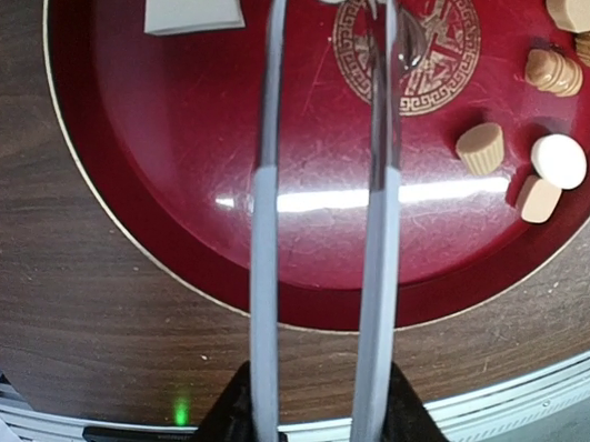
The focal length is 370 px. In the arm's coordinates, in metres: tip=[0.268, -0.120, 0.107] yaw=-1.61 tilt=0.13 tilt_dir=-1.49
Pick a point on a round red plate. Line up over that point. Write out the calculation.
Round red plate: pixel (160, 113)
Where the gripper would land: (292, 214)
Offset right in the image ≈ -0.058 m
Offset up in the image ≈ 0.054 m
Image right, in the arm's axes = (cos(yaw), sin(yaw)) = (cos(-1.61), sin(-1.61)) = (-0.039, -0.999)
Image up, in the arm's axes = (-sin(yaw), cos(yaw)) = (0.999, -0.039)
Move = offset right · image right + offset up · image up = -0.058 · (-0.039, -0.999) + 0.054 · (0.999, -0.039) = (0.056, 0.056) m
Target = tip + move = (0.268, -0.120) + (0.056, 0.056) = (0.324, -0.064) m
Distance to move = √(0.056² + 0.056²) = 0.079 m
Lined up to begin with (within 0.02 m)? 0.079 ≥ 0.02, so no
